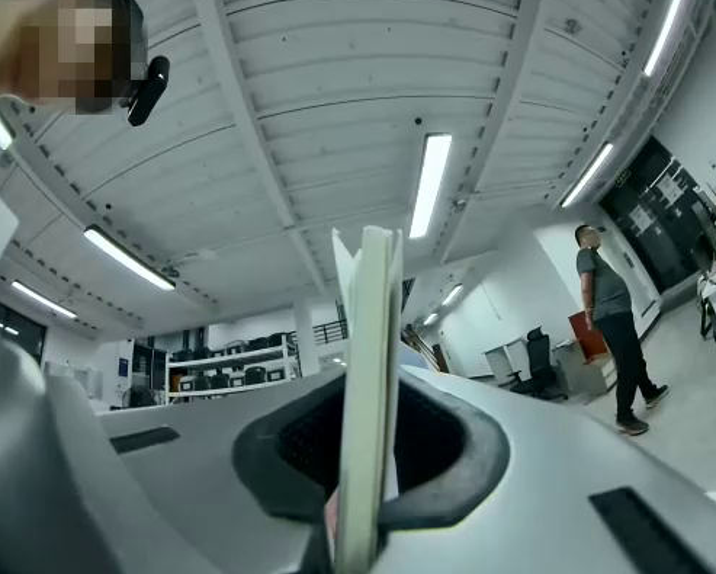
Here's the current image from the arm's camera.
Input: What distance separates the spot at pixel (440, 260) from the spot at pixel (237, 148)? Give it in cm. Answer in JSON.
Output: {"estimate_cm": 326.4}
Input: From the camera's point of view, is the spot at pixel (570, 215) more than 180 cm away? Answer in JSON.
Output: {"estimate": true}
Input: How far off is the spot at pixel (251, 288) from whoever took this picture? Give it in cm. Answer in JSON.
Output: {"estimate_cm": 346.1}
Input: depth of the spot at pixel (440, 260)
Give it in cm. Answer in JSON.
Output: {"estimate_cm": 355.7}
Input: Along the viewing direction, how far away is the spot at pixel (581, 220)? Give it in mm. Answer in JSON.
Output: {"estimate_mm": 2602}
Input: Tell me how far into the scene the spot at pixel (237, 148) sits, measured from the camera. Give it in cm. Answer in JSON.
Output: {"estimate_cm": 142.9}
